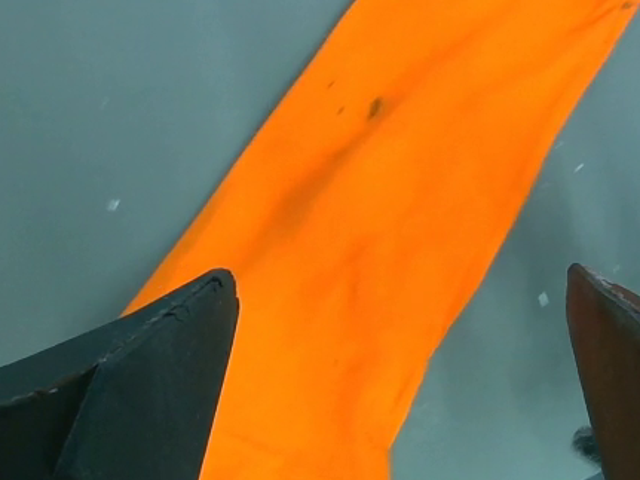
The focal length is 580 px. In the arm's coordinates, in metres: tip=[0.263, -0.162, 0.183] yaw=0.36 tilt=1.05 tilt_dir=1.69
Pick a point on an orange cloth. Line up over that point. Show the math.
Orange cloth: at (360, 220)
Where the gripper would land: (284, 283)
Error right in the picture ≈ 0.039 m
Error up in the picture ≈ 0.033 m
Picture right, in the arm's axes = (cos(yaw), sin(yaw)) = (cos(0.36), sin(0.36)) = (0.936, 0.352)
Picture up, in the arm's axes = (-sin(yaw), cos(yaw)) = (-0.352, 0.936)
Move = error right * picture right + error up * picture up = 0.039 * (0.936, 0.352) + 0.033 * (-0.352, 0.936) = (0.025, 0.045) m
Target = tip + move = (0.263, -0.162) + (0.025, 0.045) = (0.288, -0.117) m
Distance to move = sqrt(0.025^2 + 0.045^2) = 0.051 m
Lined up already (within 0.02 m)? 0.051 >= 0.02, so no
